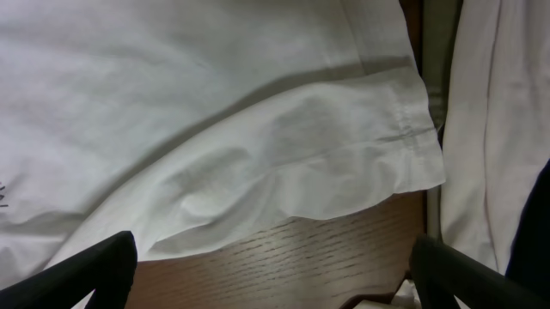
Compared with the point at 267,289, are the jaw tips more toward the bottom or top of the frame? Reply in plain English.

The jaw tips are nearer the top of the frame than the point at 267,289.

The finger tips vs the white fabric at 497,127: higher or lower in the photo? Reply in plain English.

The finger tips are lower in the photo.

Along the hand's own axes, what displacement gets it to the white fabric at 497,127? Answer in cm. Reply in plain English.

11.7 centimeters to the right, 2.3 centimeters up and 6.6 centimeters forward, relative to the hand.

